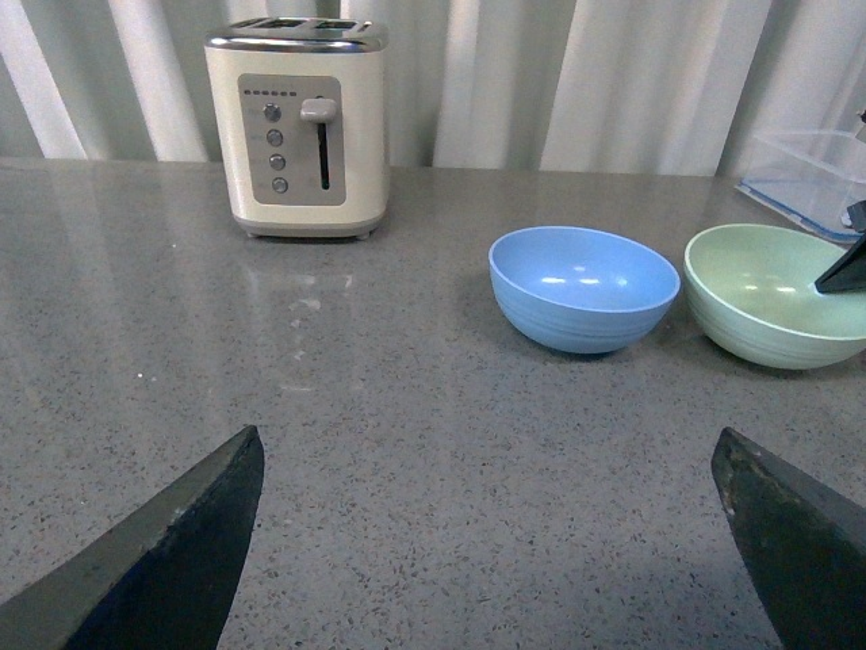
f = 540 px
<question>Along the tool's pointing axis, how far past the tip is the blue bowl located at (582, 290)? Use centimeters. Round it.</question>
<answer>32 cm.</answer>
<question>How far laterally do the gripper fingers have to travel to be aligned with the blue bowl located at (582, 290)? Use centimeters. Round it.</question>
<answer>Right 11 cm.</answer>
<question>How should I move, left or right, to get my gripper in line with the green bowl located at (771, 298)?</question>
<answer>Right.</answer>
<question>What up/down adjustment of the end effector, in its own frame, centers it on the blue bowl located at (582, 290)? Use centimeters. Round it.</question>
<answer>Down 12 cm.</answer>
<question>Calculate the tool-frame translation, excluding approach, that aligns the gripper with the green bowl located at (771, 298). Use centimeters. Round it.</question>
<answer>Right 27 cm / down 13 cm.</answer>
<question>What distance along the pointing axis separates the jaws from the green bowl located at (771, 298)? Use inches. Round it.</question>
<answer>12 in.</answer>
